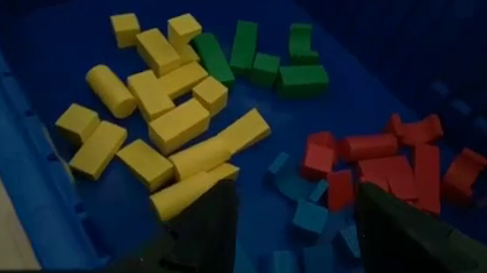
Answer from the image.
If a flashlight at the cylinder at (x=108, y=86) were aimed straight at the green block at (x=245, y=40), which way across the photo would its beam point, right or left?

Right

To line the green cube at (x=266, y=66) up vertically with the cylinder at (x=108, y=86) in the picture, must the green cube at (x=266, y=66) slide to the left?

Yes

